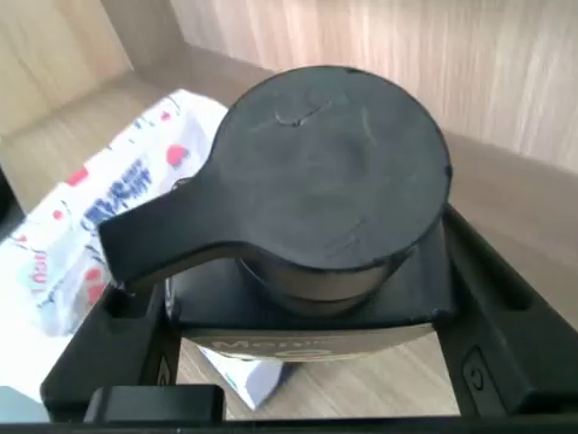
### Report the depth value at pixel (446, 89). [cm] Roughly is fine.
About 48 centimeters

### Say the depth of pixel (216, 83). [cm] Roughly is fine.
About 75 centimeters

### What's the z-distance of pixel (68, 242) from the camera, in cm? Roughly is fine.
About 42 centimeters

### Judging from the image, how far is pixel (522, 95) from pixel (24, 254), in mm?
About 518 millimeters

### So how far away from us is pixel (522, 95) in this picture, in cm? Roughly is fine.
About 42 centimeters

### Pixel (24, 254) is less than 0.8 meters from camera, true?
Yes

